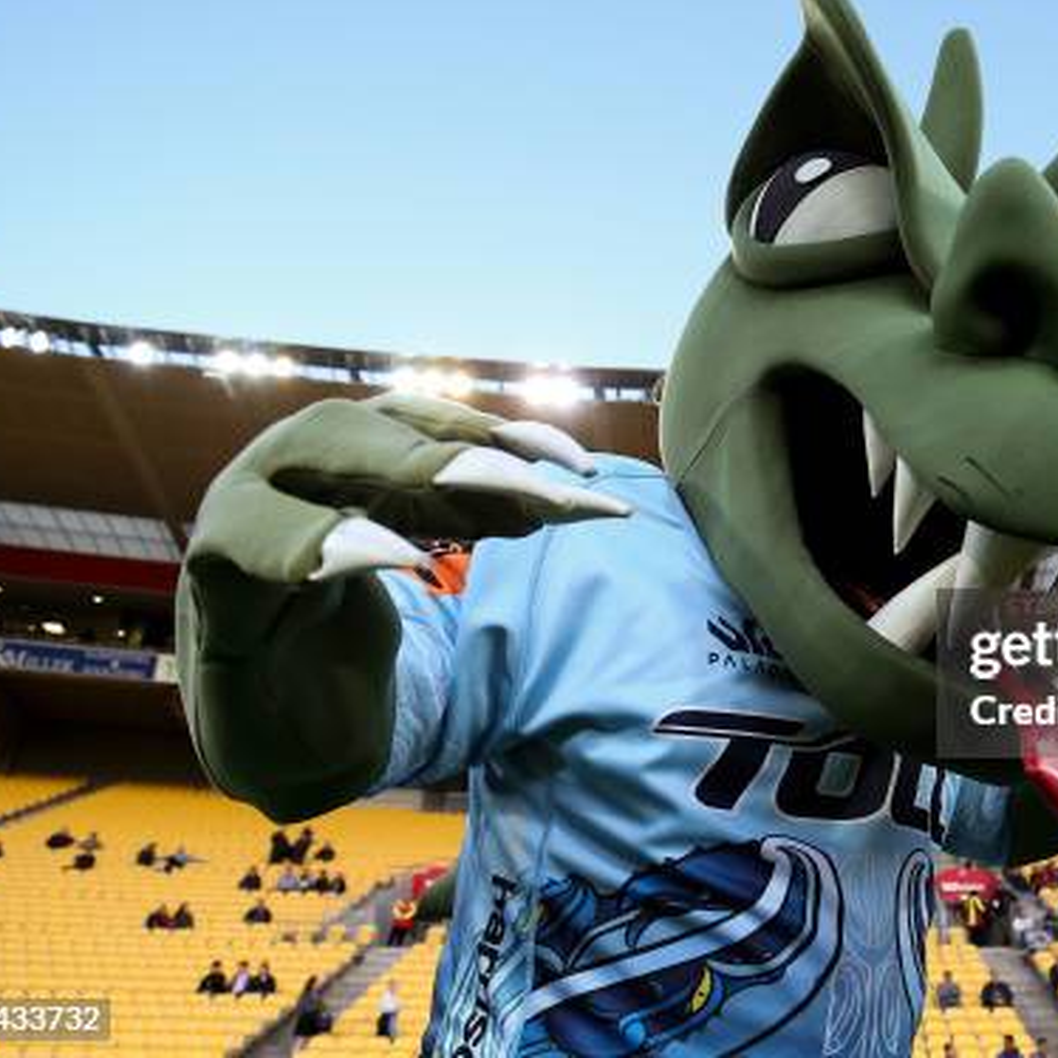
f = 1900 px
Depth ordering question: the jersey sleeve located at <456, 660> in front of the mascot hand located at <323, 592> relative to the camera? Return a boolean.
false
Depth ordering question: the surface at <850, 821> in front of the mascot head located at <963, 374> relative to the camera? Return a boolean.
false
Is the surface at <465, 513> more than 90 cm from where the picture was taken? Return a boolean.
true
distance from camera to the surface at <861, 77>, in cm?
~191.1 cm
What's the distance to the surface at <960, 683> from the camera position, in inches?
~67.3 in
